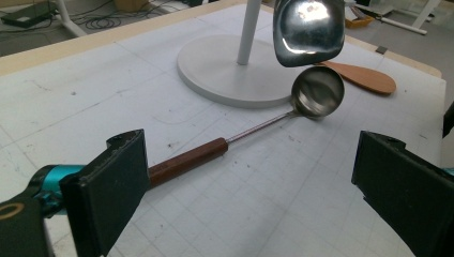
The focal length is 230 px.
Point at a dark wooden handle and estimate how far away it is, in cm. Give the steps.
Pixel: (172, 168)
Edges: (183, 153), (190, 168)
Apparent size = √((190 - 183)² + (168 - 153)²) = 17 px
Physical size ≈ 1.7 cm
Distance from the camera = focal length × physical size / apparent size = 230 × 1.7 / 17 = 23.0 cm
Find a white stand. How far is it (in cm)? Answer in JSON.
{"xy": [246, 82], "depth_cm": 34.4}
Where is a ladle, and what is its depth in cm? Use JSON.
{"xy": [317, 88], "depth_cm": 30.8}
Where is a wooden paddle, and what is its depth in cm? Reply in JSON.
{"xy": [366, 77], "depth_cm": 40.7}
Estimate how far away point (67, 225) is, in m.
0.19
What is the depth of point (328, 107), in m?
0.30
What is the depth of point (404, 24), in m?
2.54
